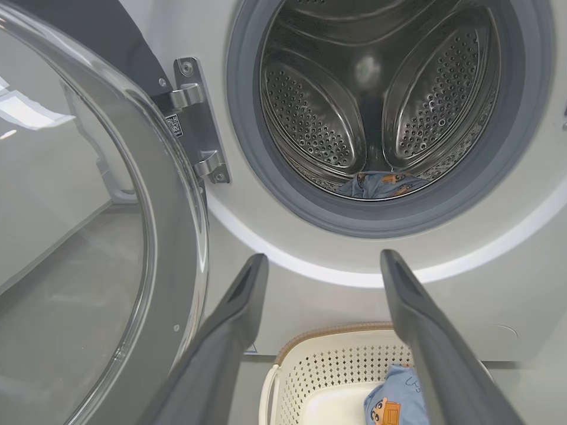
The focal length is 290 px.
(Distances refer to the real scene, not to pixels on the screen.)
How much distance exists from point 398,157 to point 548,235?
0.381 m

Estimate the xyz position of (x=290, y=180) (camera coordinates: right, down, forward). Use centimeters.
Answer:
(1.0, -4.1, 38.1)

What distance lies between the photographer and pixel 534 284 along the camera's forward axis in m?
0.354

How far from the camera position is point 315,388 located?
1.563 feet

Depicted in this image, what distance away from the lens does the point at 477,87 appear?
54.7 cm

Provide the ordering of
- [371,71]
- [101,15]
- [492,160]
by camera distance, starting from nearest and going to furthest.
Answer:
[101,15] → [492,160] → [371,71]

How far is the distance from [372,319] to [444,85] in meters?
0.492

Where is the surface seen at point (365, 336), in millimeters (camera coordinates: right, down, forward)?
(130, 197, 437)

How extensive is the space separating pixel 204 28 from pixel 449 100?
0.512 metres

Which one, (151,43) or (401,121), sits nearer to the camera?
(151,43)

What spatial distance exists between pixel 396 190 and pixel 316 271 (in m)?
0.210

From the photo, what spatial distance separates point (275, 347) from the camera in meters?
0.519

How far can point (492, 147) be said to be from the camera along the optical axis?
32.0 cm

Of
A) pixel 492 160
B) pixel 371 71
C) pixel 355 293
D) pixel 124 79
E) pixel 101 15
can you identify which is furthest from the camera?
pixel 371 71

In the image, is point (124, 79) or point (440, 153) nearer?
point (124, 79)

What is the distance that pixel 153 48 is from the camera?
0.312m

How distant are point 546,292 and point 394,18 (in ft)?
1.719

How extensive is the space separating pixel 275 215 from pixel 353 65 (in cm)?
37.9

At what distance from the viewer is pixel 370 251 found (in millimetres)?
388

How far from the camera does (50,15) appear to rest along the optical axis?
20.2cm

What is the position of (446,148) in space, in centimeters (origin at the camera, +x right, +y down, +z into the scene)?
(35.8, -14.2, 60.2)

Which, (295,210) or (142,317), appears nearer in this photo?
(142,317)

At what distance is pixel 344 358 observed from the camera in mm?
461
